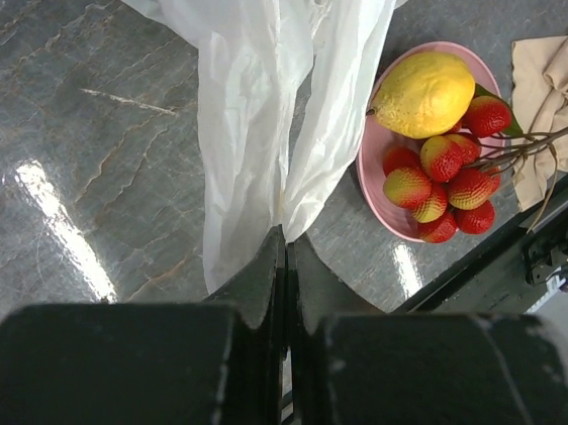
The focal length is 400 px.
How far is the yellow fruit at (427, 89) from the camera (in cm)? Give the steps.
Real size ≈ 7.2 cm
Edges: (405, 134), (445, 54)
Size in pixels = √((445 − 405)² + (134 − 54)²) = 89 px
Depth = focal length × real size / size in pixels = 400 × 7.2 / 89 = 32.4 cm
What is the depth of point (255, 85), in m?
0.15
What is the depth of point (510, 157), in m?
0.36
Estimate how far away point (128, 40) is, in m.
0.28
